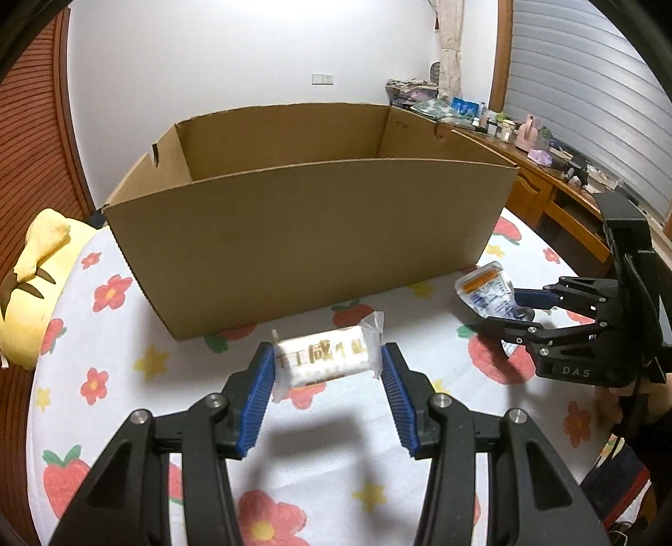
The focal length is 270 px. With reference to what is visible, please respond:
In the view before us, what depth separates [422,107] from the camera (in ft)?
5.184

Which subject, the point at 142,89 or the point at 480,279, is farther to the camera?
the point at 142,89

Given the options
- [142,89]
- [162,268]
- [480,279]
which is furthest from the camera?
[142,89]

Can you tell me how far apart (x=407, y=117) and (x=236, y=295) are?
30.8 cm

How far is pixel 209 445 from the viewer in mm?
53

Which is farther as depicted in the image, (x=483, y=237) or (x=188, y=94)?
(x=188, y=94)

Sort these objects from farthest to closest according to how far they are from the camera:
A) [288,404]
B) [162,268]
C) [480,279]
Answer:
[480,279] > [288,404] > [162,268]

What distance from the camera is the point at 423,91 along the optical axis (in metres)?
1.632

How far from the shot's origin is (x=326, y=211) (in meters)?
0.150

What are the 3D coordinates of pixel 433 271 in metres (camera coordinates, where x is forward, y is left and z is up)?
(0.241, -0.092, 0.001)

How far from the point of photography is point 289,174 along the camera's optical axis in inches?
4.92

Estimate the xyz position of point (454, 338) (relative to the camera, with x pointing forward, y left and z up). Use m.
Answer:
(0.199, -0.098, -0.053)

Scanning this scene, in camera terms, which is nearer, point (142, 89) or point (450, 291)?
point (450, 291)

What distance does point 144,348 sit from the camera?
0.171 m

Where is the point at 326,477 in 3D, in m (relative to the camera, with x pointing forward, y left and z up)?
(0.121, 0.005, -0.118)

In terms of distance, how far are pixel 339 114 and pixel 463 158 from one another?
0.597 ft

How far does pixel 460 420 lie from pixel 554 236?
66.19 inches

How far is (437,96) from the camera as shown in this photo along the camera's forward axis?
163.3 centimetres

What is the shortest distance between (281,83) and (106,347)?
6.536 ft

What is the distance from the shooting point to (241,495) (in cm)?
10.7

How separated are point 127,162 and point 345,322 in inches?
83.73

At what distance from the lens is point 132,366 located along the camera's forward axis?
156mm

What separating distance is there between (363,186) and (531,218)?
1.341 meters
